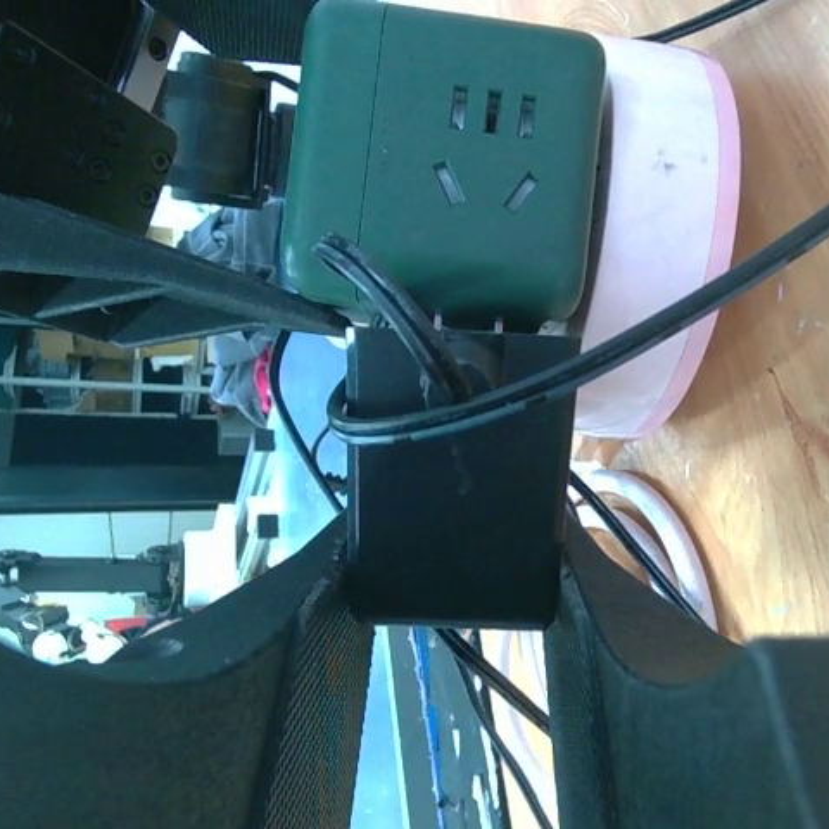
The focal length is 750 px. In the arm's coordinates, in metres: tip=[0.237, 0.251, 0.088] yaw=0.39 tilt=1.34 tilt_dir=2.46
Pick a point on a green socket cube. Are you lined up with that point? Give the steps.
Green socket cube: at (446, 145)
Going straight down, the gripper lands at: (745, 512)
Gap right in the picture ≈ 0.018 m (measured parallel to the ground, though from here the point appears left of the landing spot)
Gap up in the picture ≈ 0.066 m
Picture right, in the arm's axes = (cos(yaw), sin(yaw)) = (cos(0.39), sin(0.39)) = (0.925, 0.380)
Picture up, in the arm's axes = (-sin(yaw), cos(yaw)) = (-0.380, 0.925)
Move = gap right × picture right + gap up × picture up = 0.018 × (0.925, 0.380) + 0.066 × (-0.380, 0.925) = (-0.008, 0.068) m
Target = tip + move = (0.237, 0.251) + (-0.008, 0.068) = (0.229, 0.319) m
Length of the move = √((-0.008)² + 0.068²) = 0.068 m
Lined up (within 0.02 m)? 0.068 ≥ 0.02, so no
